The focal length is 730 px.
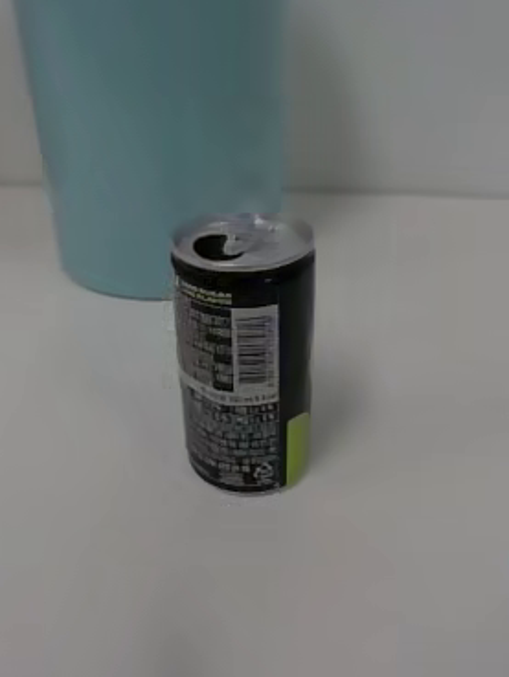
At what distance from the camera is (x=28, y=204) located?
0.572 m

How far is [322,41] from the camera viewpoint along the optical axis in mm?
522

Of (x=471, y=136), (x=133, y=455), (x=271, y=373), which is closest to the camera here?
(x=271, y=373)

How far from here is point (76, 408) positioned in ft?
1.122

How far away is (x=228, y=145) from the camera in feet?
1.290

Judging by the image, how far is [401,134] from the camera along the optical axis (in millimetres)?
551

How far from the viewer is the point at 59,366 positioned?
0.372 metres

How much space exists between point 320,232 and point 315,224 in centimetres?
1.2

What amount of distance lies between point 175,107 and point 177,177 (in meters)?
0.037

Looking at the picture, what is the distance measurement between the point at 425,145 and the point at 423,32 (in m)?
0.083

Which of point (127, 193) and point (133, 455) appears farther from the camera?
point (127, 193)

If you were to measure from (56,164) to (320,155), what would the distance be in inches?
9.20

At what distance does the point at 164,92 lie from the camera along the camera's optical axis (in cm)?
36.6

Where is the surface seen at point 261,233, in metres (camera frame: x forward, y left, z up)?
(0.266, -0.003, 0.038)

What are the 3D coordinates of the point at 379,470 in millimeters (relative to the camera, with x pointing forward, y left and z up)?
(303, -52, -55)

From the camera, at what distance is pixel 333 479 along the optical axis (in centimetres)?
29.8

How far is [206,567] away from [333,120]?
392 mm

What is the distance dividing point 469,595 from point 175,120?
0.264 meters

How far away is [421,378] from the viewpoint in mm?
359

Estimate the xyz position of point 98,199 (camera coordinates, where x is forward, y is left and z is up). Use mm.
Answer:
(401, 87, 78)

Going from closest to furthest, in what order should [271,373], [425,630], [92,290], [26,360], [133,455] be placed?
[425,630], [271,373], [133,455], [26,360], [92,290]

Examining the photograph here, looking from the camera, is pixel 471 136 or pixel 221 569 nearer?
pixel 221 569
